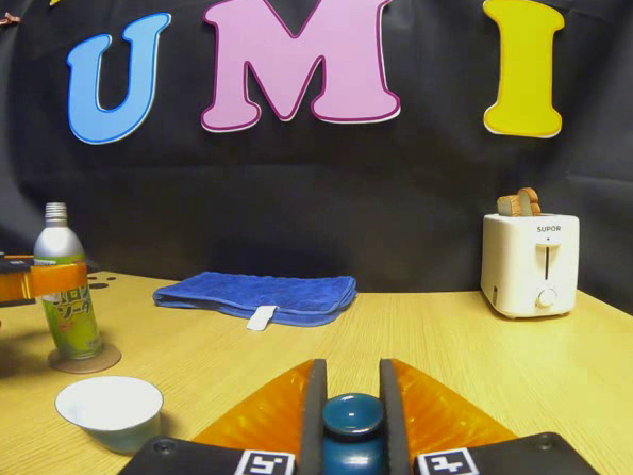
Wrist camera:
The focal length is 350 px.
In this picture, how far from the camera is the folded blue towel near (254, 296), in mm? 590
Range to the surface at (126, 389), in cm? 20.0
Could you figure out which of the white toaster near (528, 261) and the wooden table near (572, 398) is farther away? white toaster
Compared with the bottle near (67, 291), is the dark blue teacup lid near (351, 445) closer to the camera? Yes
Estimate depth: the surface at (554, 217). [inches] 14.5
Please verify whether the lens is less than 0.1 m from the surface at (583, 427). No
